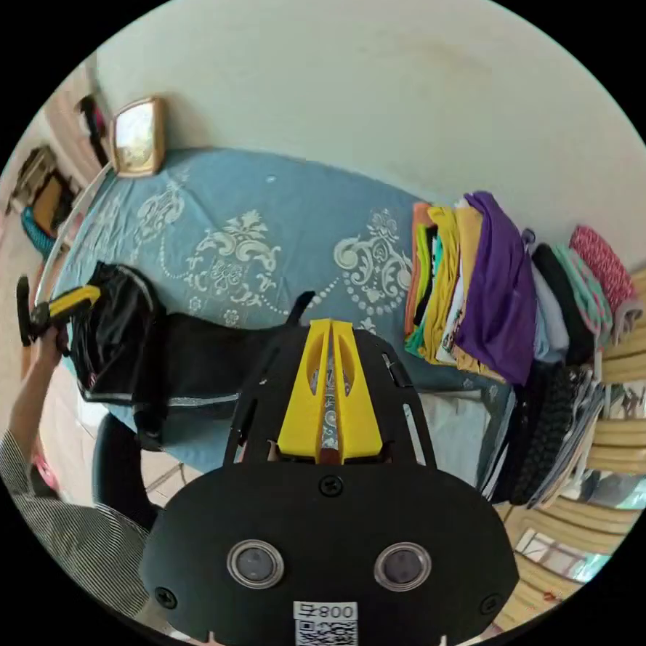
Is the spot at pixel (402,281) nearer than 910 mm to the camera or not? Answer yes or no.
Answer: Yes
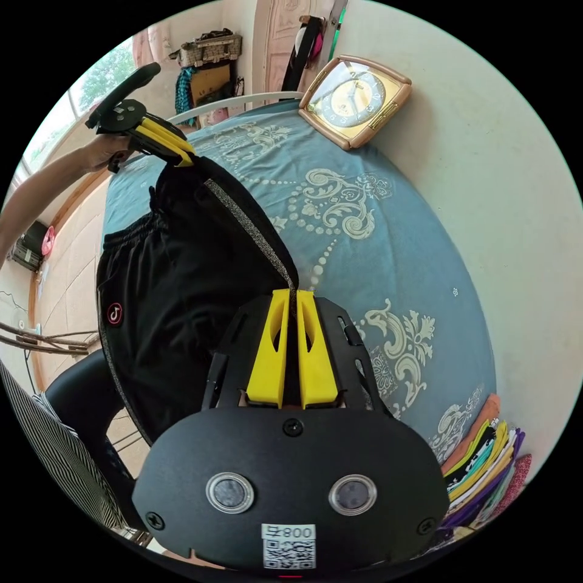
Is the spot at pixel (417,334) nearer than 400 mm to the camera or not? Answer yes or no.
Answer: Yes
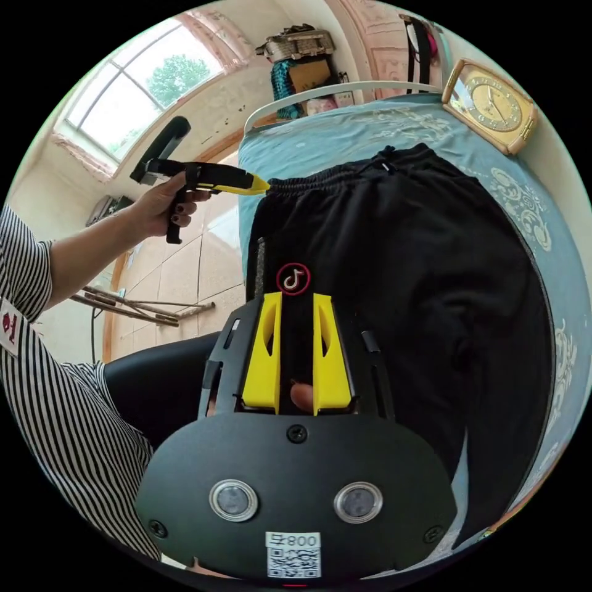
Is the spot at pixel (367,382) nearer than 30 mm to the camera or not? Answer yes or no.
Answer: No
